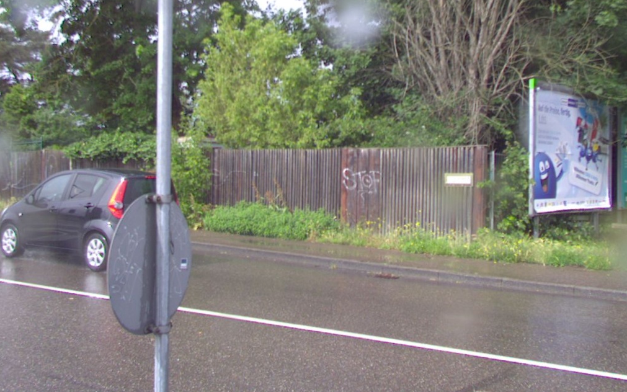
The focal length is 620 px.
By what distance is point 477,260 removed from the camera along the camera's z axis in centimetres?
1131

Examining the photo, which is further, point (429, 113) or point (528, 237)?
point (429, 113)

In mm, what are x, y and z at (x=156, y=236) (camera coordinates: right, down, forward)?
(-2244, 552, 8835)

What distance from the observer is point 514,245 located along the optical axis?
11147 millimetres

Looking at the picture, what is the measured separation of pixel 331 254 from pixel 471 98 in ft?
14.5

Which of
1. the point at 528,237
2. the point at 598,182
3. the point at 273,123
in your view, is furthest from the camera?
the point at 273,123

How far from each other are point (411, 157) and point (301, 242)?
3052 millimetres

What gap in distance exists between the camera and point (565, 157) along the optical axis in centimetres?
1332

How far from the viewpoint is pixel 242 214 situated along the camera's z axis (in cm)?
1530

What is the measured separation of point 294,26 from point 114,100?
16.3m

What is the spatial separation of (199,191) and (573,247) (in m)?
6.49

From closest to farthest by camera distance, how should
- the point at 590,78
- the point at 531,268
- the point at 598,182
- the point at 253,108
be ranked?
the point at 531,268
the point at 590,78
the point at 598,182
the point at 253,108

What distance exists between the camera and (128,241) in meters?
9.19

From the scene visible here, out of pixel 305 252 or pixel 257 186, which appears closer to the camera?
pixel 305 252

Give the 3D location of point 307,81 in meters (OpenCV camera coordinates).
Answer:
(-0.14, -3.00, 16.53)

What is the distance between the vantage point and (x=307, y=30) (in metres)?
18.1

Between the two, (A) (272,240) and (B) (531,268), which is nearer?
(B) (531,268)

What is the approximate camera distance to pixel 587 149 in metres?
13.9

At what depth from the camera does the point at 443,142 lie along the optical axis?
42.3 ft

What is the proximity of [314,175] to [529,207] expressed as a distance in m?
4.78

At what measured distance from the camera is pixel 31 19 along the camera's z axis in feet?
84.5

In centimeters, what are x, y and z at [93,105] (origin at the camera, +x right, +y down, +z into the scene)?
(-1103, -442, 3053)

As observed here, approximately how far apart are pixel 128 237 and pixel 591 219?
1134 cm
